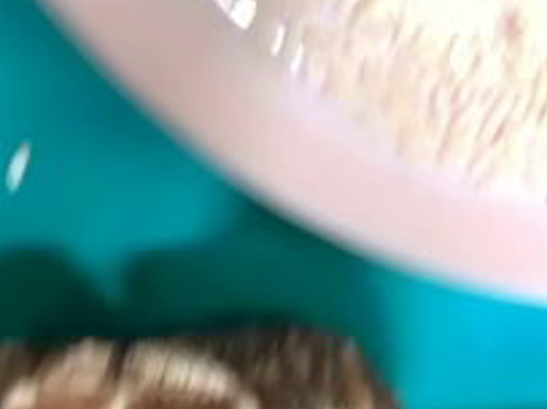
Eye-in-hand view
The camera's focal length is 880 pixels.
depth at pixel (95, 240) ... 12.8 cm
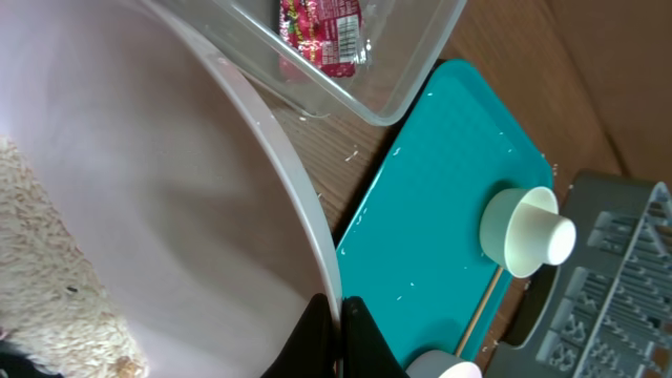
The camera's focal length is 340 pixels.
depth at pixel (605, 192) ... 53.3 cm
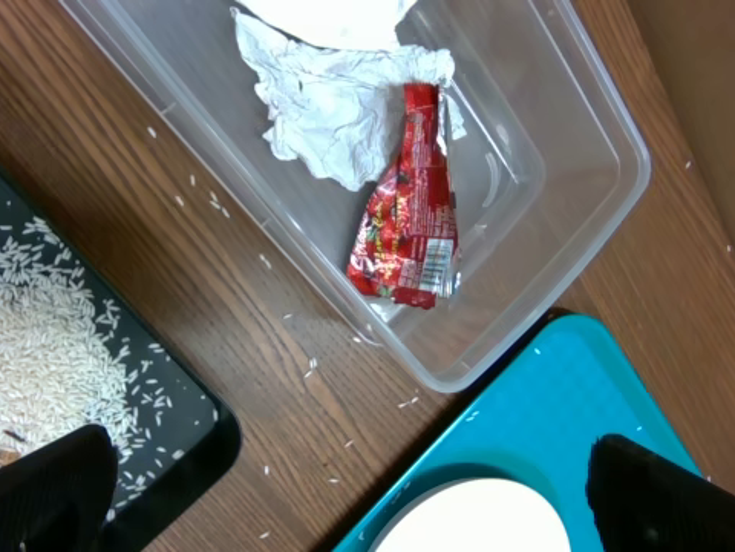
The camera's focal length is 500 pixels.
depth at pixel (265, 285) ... 31.0 cm
